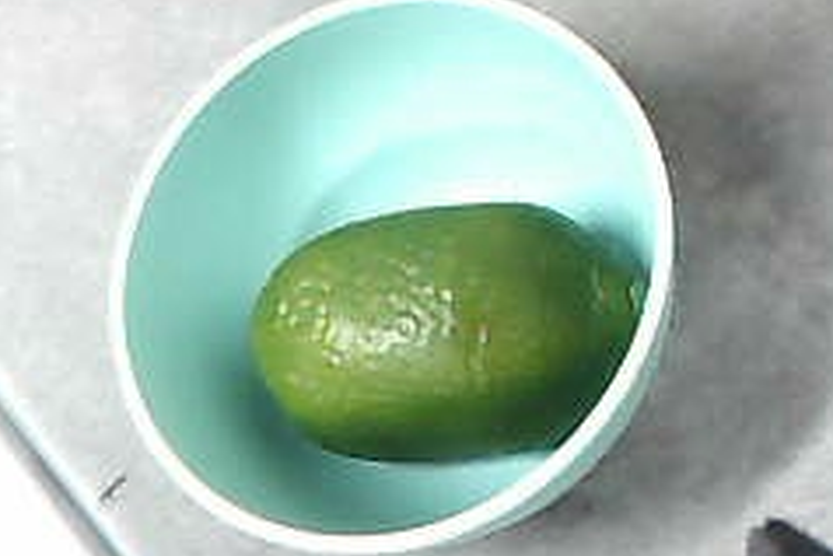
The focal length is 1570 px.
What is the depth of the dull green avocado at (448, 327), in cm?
31.9
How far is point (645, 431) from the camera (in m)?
0.336
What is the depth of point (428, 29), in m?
0.341
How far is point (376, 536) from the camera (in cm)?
29.1
